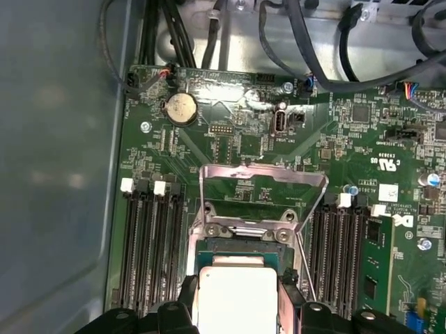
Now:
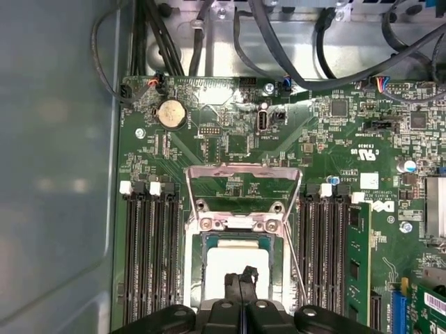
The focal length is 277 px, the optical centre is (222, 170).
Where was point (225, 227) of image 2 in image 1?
[233, 234]
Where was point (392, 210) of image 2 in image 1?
[411, 225]
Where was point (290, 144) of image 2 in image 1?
[306, 148]
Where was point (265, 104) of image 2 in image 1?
[283, 104]
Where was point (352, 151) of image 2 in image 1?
[372, 160]
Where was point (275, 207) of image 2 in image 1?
[287, 215]
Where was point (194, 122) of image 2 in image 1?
[205, 118]
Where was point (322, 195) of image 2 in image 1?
[340, 206]
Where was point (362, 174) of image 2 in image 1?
[381, 185]
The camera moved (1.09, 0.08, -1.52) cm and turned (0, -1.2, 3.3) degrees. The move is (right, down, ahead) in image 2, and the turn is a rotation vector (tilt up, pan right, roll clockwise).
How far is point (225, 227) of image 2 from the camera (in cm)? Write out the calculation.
Match in image 1: (233, 234)
Lens distortion: small
Without the rotation = (233, 234) rotated by (0, 1.2, -3.3) degrees = (242, 233)
Shift in x = 242 − 225 = 17 px
Pixels from centre = 242 − 222 = 20 px
Depth = (focal length × move right − pixels from centre × move ahead) ÷ shift = (277 × 1.09 − 20 × (-1.52)) ÷ 17 = (301.93 − (-30.4)) ÷ 17 = 332.33 ÷ 17 = 19.5 cm
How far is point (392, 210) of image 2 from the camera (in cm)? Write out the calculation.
Match in image 1: (411, 225)
Lens distortion: small
Without the rotation = (411, 225) rotated by (0, 1.2, -3.3) degrees = (423, 215)
Shift in x = 423 − 392 = 31 px
Pixels from centre = 423 − 222 = 201 px
Depth = (focal length × move right − pixels from centre × move ahead) ÷ shift = (277 × 1.09 − 201 × (-1.52)) ÷ 31 = (301.93 − (-305.52)) ÷ 31 = 607.45 ÷ 31 = 19.6 cm
